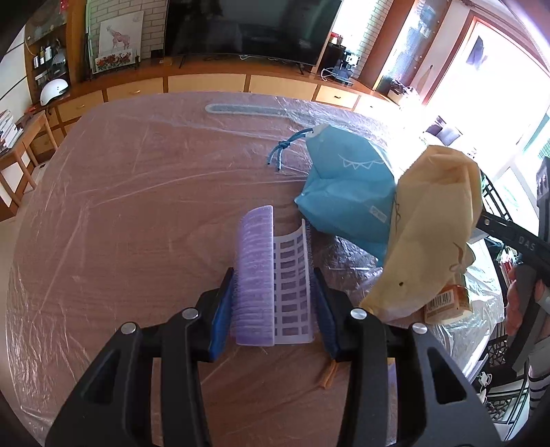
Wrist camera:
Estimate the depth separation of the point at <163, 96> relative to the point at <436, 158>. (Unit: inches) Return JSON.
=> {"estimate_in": 6.1}
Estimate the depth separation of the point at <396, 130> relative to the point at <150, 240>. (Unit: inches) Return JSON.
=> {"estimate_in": 9.5}
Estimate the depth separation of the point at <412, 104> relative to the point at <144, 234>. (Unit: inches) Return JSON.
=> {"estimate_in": 60.0}
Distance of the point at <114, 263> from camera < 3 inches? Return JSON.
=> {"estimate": false}
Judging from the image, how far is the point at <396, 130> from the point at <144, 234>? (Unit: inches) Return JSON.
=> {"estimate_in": 18.9}
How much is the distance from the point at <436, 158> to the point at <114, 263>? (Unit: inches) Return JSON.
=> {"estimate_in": 7.8}
